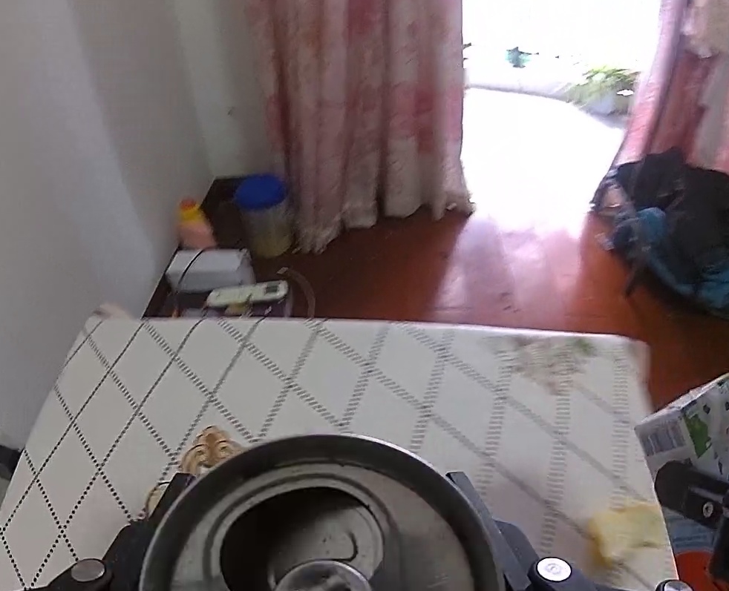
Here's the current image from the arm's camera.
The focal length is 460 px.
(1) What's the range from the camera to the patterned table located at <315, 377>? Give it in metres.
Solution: 0.380 m
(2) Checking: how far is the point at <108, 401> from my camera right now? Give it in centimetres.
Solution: 35.6 cm
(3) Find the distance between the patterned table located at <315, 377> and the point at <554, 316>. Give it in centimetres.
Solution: 83.2 cm
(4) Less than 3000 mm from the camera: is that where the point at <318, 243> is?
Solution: yep
